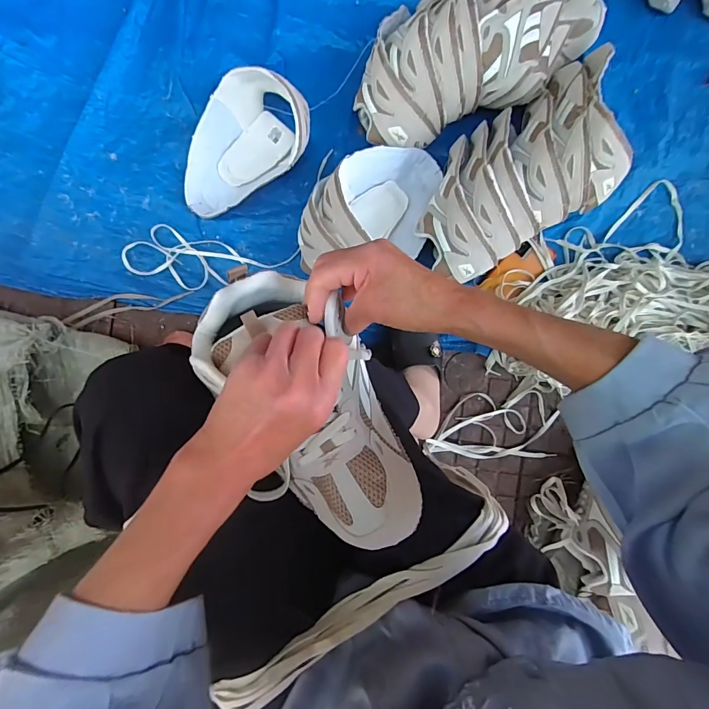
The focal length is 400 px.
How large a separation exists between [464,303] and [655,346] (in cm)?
12.0

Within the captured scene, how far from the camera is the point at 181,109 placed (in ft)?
2.271

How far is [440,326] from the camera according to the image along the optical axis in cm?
27.8

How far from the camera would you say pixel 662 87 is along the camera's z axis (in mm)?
694

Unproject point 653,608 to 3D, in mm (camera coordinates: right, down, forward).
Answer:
(201, 170, 270)

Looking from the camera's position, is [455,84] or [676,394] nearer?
[676,394]

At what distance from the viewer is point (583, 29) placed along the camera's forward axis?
2.120 feet

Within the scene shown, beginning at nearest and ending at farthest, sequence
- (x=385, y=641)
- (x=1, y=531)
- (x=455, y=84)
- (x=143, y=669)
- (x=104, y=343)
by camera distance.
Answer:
(x=143, y=669) → (x=385, y=641) → (x=1, y=531) → (x=455, y=84) → (x=104, y=343)

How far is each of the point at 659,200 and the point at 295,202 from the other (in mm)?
643

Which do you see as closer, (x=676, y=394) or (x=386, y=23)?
(x=676, y=394)

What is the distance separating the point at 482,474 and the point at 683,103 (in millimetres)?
740

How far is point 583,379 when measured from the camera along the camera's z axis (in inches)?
10.53

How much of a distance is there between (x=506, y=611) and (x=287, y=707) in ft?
0.640

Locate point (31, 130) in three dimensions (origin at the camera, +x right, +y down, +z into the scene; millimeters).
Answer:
(-546, -378, 679)

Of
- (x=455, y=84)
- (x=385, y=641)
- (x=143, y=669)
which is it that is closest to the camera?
(x=143, y=669)

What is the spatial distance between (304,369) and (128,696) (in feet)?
0.649

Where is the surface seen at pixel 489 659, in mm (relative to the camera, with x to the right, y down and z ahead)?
(98, 220, 289)

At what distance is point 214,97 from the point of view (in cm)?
63.0

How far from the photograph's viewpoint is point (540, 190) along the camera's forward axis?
57.6 cm

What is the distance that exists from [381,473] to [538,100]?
66.1 centimetres

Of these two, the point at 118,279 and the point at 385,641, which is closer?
the point at 385,641

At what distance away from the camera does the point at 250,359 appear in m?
0.246

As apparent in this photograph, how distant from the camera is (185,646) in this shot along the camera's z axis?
0.838 ft
